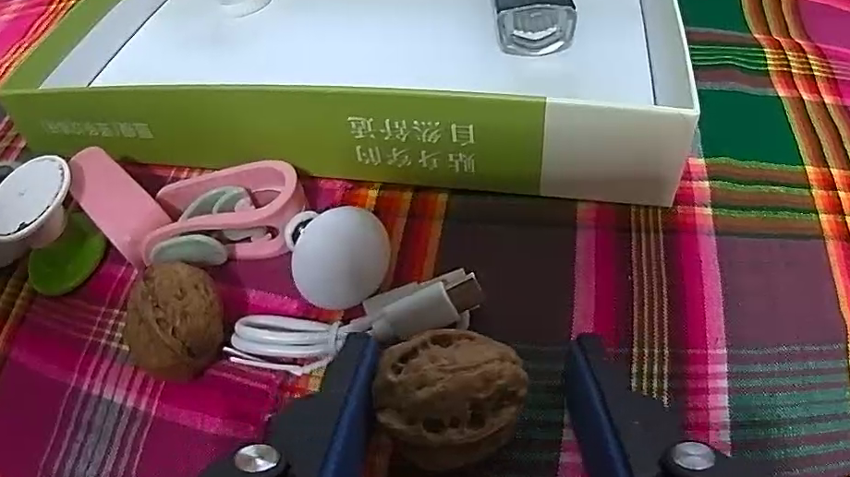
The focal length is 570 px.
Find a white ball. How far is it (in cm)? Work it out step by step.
Pixel: (340, 256)
Edge pixels: (336, 208), (345, 309)
Size in pixels = √((345 − 336)² + (309 − 208)²) = 101 px
Actual size ≈ 2.4 cm
Depth = focal length × actual size / size in pixels = 570 × 2.4 / 101 = 13.5 cm
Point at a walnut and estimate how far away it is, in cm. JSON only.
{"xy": [448, 393], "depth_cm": 10.2}
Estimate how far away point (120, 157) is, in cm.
17.5
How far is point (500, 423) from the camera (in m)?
0.104
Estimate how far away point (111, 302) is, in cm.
14.3
